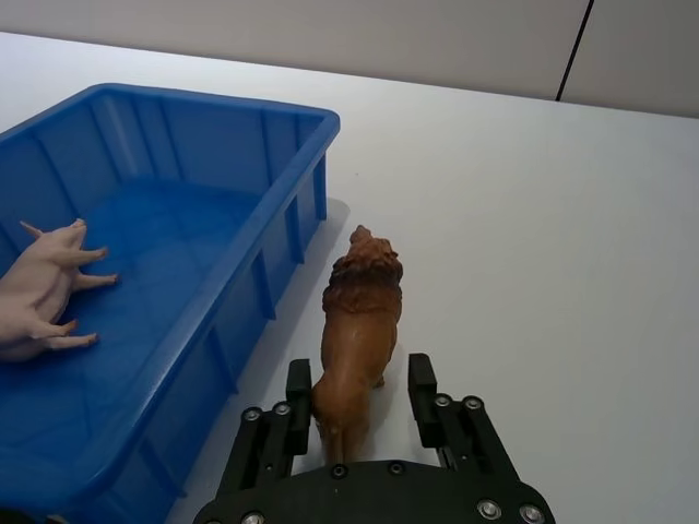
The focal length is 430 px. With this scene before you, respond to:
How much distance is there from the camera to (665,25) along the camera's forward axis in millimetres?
414

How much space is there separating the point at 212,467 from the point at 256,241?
3.83 inches

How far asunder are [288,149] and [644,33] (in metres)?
0.39

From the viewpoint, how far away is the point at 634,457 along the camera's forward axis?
0.19 m

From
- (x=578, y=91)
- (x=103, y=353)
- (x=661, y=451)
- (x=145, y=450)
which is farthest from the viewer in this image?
(x=578, y=91)

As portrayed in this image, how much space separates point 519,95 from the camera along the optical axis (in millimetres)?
494

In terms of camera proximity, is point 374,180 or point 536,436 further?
point 374,180

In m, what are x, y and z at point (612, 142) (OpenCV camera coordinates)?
(0.251, -0.114, 0.405)

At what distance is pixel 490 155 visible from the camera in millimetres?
383

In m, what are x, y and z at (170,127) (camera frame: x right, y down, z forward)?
(-0.125, -0.096, 0.302)

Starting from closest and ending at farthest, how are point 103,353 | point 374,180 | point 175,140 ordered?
1. point 103,353
2. point 175,140
3. point 374,180

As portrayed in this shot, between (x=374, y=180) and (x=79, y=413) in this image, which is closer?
(x=79, y=413)

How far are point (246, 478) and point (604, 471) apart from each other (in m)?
0.15

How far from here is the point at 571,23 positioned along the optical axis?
0.43m

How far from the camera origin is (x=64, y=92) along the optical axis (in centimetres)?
47.1

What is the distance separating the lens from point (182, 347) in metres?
0.14

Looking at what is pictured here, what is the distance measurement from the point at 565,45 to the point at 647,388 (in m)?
0.38

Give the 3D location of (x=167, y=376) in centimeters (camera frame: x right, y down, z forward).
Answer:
(-5.5, 3.5, 13.1)

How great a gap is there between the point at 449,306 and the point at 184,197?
0.21 meters

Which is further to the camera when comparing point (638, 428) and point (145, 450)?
point (638, 428)

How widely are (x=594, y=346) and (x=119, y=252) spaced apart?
28.7cm

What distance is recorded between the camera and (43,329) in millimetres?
194

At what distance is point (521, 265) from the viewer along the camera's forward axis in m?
0.28
